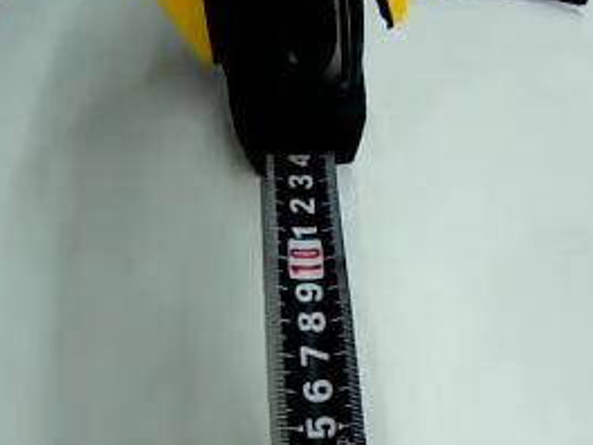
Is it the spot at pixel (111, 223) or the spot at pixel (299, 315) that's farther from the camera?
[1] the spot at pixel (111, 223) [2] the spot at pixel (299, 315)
[1] the spot at pixel (111, 223)

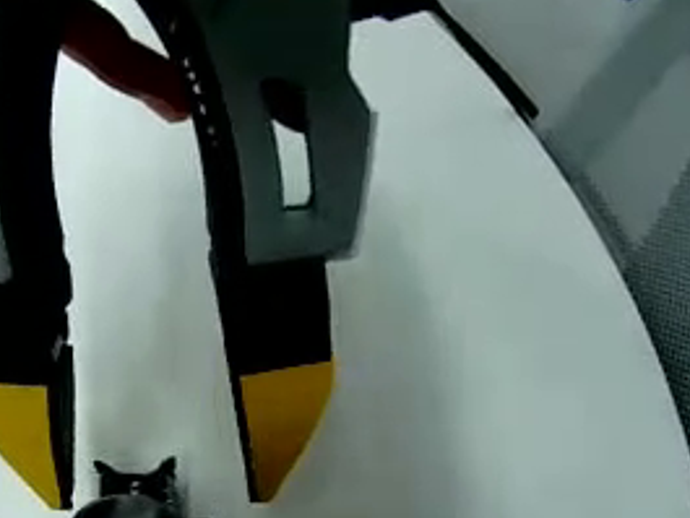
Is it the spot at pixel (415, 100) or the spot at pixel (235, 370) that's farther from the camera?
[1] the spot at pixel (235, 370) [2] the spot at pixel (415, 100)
[2] the spot at pixel (415, 100)

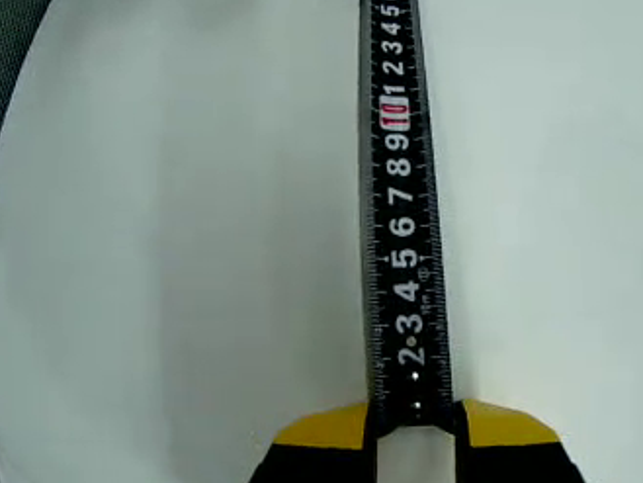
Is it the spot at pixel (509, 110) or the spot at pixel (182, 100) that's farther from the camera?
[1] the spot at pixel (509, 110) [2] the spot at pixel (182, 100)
[2] the spot at pixel (182, 100)

